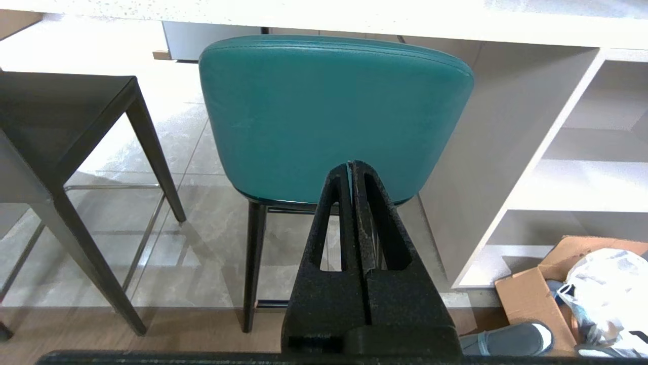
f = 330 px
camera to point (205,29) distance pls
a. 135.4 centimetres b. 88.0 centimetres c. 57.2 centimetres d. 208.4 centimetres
d
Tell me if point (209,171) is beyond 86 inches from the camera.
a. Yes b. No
b
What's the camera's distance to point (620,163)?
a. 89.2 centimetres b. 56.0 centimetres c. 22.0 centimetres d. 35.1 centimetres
a
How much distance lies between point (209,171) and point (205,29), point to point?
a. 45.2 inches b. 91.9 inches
a
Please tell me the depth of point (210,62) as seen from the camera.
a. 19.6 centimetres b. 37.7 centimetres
b
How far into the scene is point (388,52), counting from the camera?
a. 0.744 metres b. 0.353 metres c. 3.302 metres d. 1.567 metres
b
